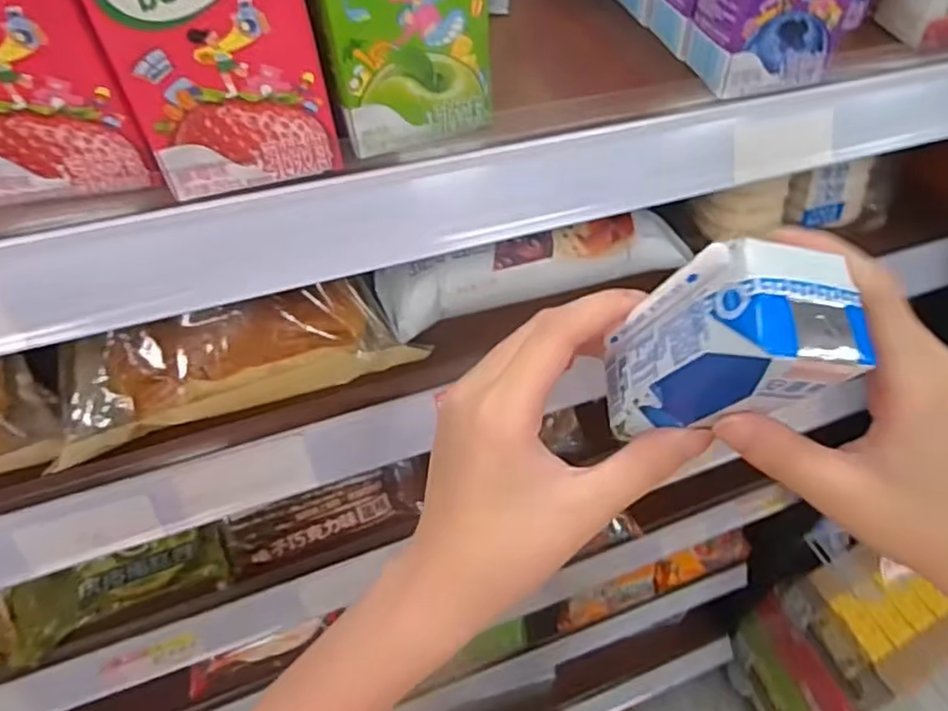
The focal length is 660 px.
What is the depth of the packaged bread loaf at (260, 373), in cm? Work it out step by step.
Edges: (51, 465), (428, 351)
Actual size ≈ 22.4 cm
Size in the image = √((428 - 51)² + (465 - 351)²) = 394 px
Depth = focal length · actual size / size in the image = 660 · 22.4 / 394 = 37.5 cm
